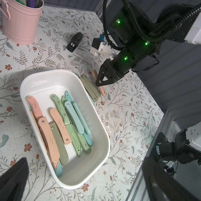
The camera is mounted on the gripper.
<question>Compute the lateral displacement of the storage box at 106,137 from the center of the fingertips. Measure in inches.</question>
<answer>right by 2.2 in</answer>
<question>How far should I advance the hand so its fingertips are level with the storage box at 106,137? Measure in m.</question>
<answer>0.169 m</answer>
